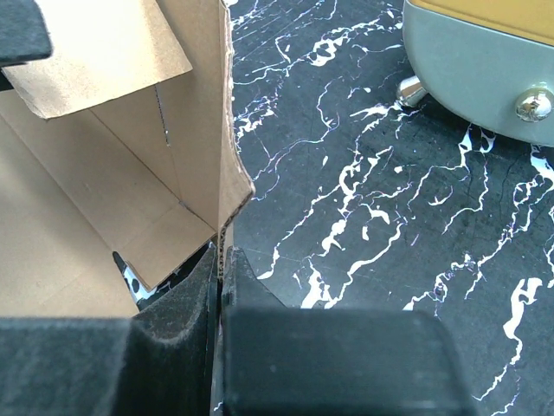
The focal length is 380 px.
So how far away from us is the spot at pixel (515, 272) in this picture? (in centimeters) 27.7cm
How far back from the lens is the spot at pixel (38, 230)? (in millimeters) 252mm
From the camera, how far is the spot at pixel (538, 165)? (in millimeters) 329mm
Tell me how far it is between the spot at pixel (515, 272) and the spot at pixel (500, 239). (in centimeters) 2.5cm
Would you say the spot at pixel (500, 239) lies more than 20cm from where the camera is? yes
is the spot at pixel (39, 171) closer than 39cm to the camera yes
